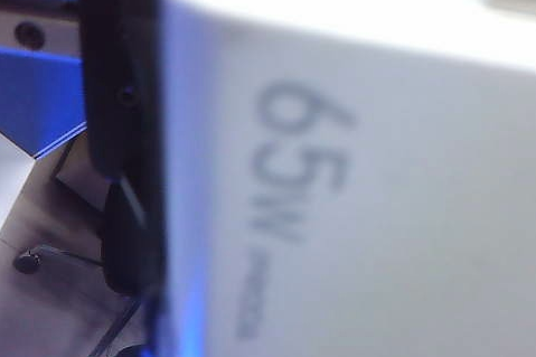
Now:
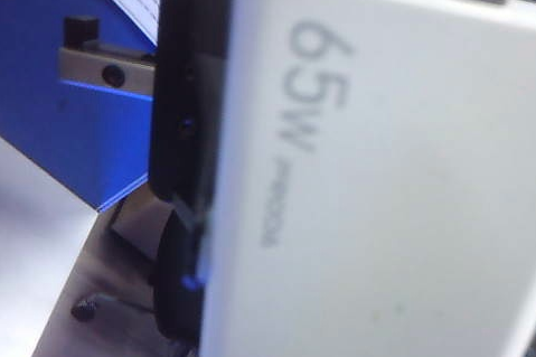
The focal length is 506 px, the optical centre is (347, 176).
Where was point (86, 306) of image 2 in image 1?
[30, 257]
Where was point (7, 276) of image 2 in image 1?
out of view
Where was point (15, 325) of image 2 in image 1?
out of view
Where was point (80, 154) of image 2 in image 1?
[13, 96]
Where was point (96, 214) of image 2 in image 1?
[33, 161]
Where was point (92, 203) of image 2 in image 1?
[28, 150]
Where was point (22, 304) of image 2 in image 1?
out of view
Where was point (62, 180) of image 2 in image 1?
out of view
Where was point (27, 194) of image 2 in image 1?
out of view
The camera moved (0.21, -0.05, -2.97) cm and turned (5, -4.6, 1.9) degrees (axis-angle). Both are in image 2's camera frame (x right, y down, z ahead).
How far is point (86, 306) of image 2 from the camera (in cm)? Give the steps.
Same point in image 1: (30, 257)
Lens distortion: small
Corrected for the turn = (30, 257) rotated by (-5, 4.6, -1.9) degrees = (82, 308)
Parallax in x = 82 - 86 = -4 px, too small to triangulate
Depth by eye ≈ 140.2 cm
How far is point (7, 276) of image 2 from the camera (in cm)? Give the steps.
Same point in image 1: out of view, so can't triangulate
Depth by eye ≈ 54.8 cm
